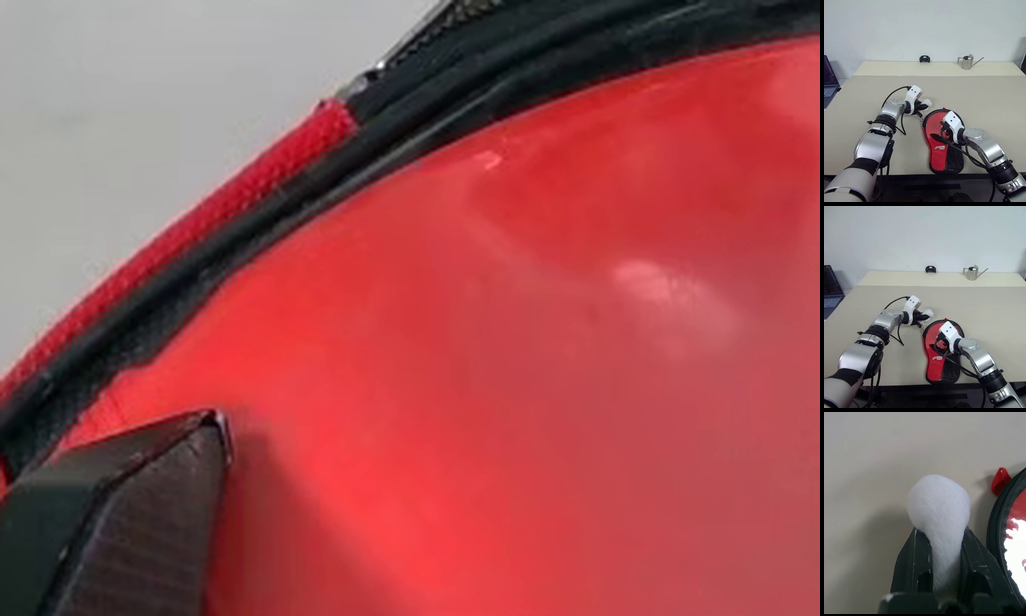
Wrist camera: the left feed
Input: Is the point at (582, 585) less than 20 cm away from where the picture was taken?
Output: Yes.
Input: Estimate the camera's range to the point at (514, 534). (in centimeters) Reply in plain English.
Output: From the lens, the point at (514, 534) is about 10.0 cm away.
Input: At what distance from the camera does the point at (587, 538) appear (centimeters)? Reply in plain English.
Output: The point at (587, 538) is at a depth of 9.9 cm.
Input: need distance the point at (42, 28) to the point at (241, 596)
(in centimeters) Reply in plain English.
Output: A string stretched from the point at (42, 28) to the point at (241, 596) would measure 9.2 cm.
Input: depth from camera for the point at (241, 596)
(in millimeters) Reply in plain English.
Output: From the lens, the point at (241, 596) is about 99 mm away.
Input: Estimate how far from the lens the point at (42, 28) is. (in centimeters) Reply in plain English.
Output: Measured from the camera, the point at (42, 28) is 15.9 cm away.
